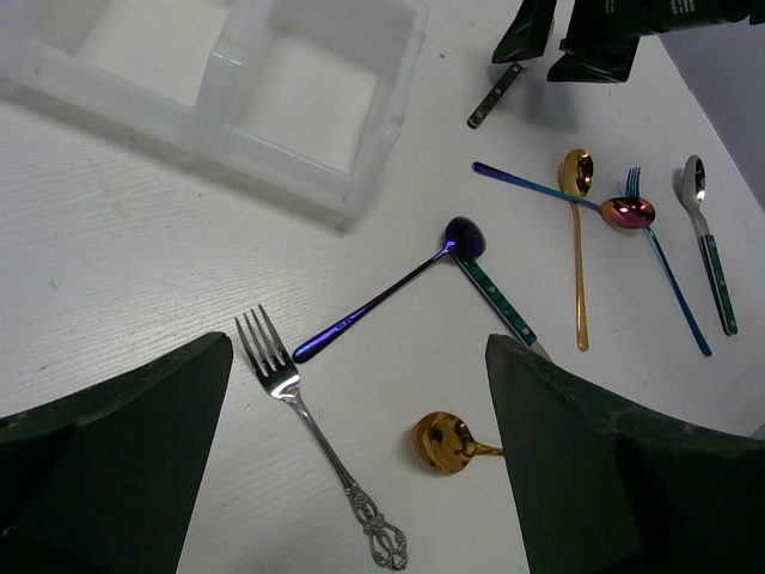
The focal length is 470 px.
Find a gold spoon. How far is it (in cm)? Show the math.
Pixel: (445, 443)
Edge pixels: (438, 469), (468, 428)
Size in pixels = sqrt((468 - 438)^2 + (469 - 428)^2) = 51 px
Physical size ≈ 3.8 cm
Depth = focal length * physical size / size in pixels = 470 * 3.8 / 51 = 35.0 cm
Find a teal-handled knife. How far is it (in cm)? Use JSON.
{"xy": [519, 328], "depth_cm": 39.9}
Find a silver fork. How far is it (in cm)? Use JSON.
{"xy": [277, 373], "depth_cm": 32.3}
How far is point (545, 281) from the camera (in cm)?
43.9
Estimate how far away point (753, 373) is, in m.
0.507
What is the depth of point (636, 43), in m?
0.430
